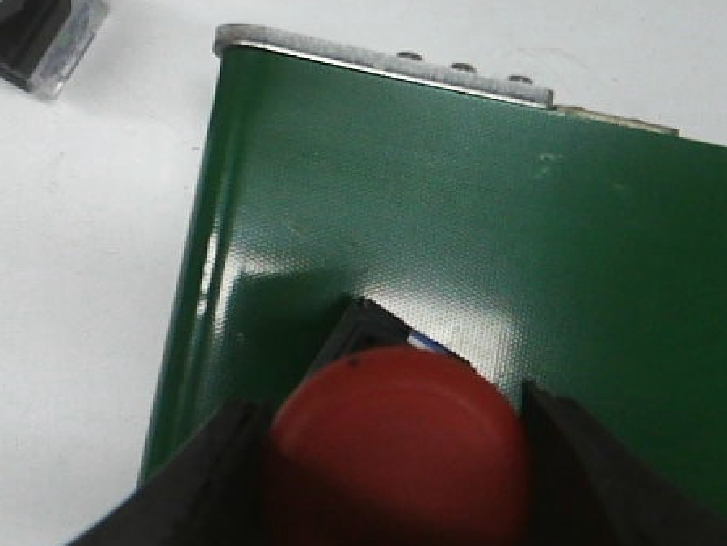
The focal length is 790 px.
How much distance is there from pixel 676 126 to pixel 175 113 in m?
0.17

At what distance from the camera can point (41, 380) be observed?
0.807ft

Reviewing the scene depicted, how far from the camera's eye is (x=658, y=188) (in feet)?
0.63

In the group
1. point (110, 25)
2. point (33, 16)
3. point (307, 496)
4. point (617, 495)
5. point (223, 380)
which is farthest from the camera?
point (110, 25)

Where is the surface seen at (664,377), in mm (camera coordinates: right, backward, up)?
(73, -190, -25)

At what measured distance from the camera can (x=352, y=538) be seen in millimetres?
111

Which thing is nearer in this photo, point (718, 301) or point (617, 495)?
point (617, 495)

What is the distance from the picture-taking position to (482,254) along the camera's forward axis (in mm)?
188

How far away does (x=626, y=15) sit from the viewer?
0.27 meters

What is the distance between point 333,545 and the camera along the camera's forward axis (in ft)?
0.36

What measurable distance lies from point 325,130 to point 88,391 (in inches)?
4.70

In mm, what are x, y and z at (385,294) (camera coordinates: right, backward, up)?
(5, -186, -5)

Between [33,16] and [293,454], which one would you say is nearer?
[293,454]

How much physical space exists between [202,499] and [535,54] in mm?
212

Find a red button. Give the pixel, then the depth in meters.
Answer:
(395,506), 0.111 meters

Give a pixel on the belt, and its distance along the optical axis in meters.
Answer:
(601, 340), 0.190 meters

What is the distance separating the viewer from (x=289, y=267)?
7.26 inches

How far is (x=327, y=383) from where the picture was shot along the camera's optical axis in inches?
4.52

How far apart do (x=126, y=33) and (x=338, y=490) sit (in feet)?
0.63
